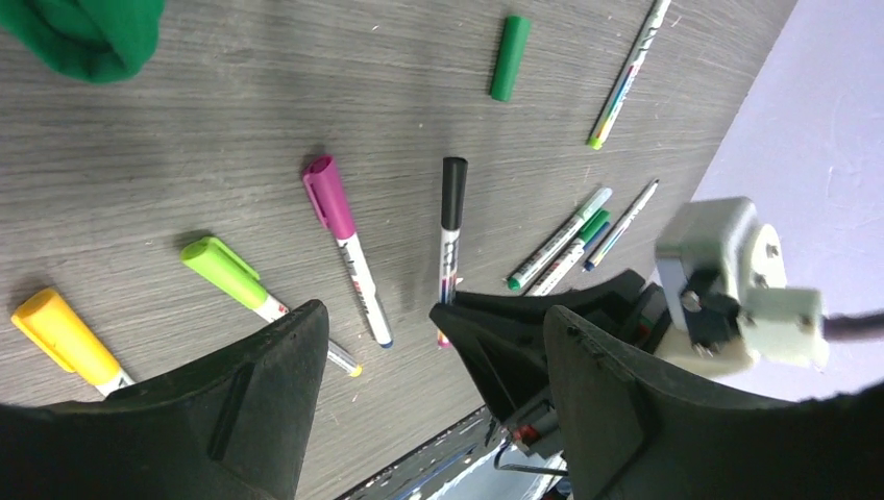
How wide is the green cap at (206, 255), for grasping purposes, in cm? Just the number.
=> 1.4
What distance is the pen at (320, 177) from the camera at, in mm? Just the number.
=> 187
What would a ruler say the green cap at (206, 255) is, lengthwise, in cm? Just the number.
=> 3.9
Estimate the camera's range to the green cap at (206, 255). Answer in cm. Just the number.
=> 16.8
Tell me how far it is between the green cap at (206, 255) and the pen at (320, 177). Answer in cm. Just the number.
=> 5.3
